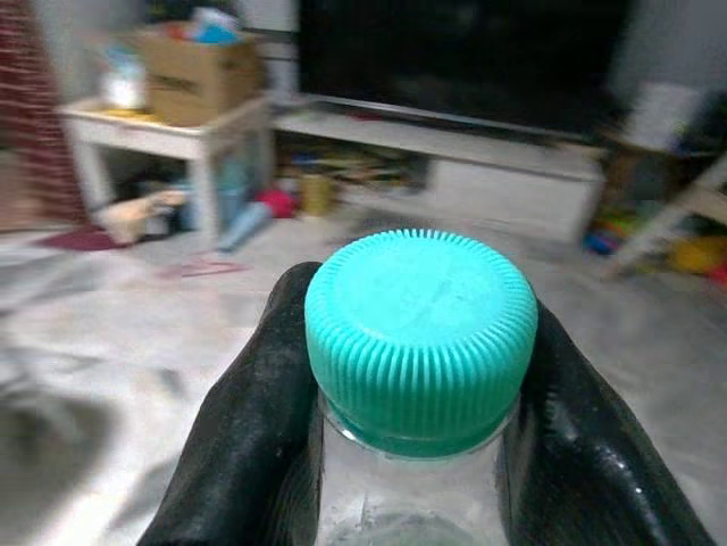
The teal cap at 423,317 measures 3.0 centimetres across.
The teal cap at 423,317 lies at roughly 6.0 centimetres from the camera.
